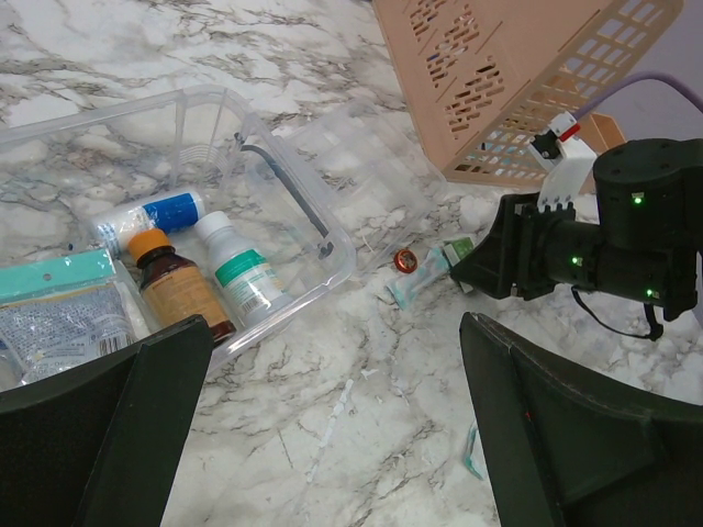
**Would you disagree or agree that, from the camera's view, the medicine kit is not on the gripper's right?**
Agree

**Sorting detections by x descending, would the brown bottle at <174, 288> come after or before an object sitting exactly at the image centre?**
After

